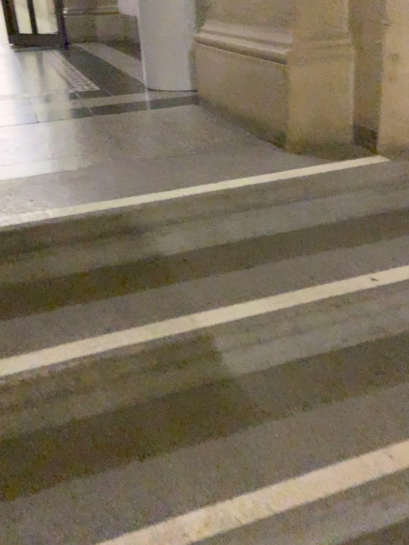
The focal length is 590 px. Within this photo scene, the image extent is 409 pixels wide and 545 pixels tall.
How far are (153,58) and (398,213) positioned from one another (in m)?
1.55

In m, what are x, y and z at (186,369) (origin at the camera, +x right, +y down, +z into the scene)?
(-0.04, 0.19, 1.21)

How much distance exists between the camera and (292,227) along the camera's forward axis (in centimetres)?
149

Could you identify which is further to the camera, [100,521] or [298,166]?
[298,166]

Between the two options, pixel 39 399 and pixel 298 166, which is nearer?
pixel 39 399

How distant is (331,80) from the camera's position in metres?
1.59

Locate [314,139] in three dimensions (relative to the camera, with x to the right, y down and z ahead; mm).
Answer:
(309, -375, 1630)

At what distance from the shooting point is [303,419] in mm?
1111

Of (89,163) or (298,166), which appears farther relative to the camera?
(89,163)

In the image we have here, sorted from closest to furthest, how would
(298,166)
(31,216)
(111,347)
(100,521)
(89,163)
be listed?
(100,521)
(111,347)
(31,216)
(298,166)
(89,163)

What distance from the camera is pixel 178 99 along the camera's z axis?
236 centimetres

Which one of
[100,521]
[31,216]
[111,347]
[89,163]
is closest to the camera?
[100,521]

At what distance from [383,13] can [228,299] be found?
2.64 ft

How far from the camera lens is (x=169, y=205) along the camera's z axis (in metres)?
1.35

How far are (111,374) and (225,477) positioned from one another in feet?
0.92

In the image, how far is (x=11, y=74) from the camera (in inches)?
133

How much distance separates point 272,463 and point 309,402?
0.17 metres

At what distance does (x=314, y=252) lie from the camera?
138 cm

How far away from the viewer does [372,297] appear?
4.11 ft

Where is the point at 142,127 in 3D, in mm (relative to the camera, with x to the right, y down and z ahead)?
(-207, -481, 1948)

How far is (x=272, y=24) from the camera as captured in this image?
158 centimetres

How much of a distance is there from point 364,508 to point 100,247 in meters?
0.77

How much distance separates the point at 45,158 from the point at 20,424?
0.84 metres
